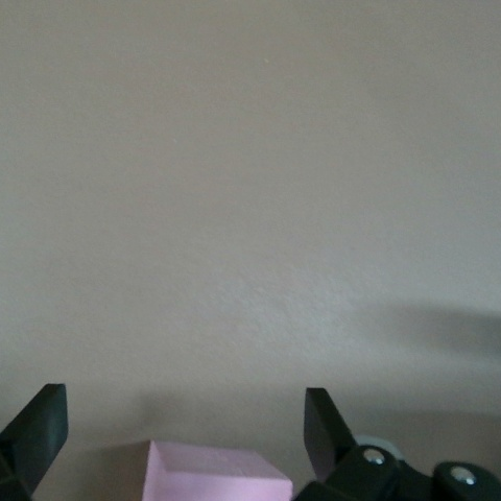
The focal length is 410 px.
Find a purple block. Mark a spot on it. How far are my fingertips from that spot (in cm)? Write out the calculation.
Where the fingertips would meet: at (186, 407), depth: about 16.4 cm
Purple block: at (184, 472), depth: about 17.7 cm
Forward = object depth - fingertip depth = 17.7 - 16.4 = 1.3 cm
Right of the fingertips: about -0.2 cm
Down from the fingertips: about 3.3 cm
Total distance = sqrt(forward^2 + right^2 + down^2) = sqrt(1.3^2 + (-0.2)^2 + 3.3^2) = 3.6 cm
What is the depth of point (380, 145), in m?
0.31
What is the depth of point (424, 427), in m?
0.27
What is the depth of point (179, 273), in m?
0.25
